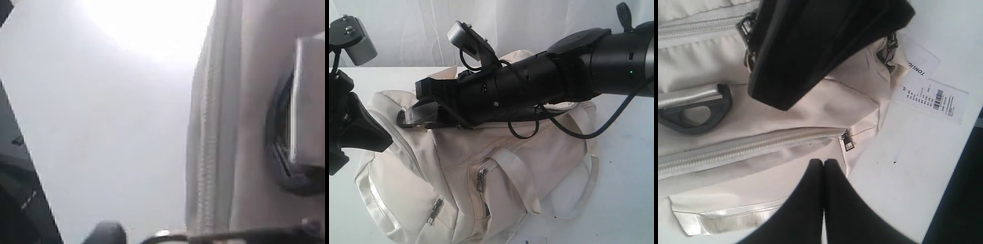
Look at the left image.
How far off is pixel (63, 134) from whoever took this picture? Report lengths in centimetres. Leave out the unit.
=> 56.4
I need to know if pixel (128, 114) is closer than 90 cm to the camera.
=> yes
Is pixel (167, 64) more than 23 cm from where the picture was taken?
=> yes
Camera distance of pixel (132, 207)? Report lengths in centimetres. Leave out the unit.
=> 44.6
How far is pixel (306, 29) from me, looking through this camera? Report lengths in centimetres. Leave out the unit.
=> 17.3
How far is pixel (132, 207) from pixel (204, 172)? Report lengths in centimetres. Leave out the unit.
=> 28.1
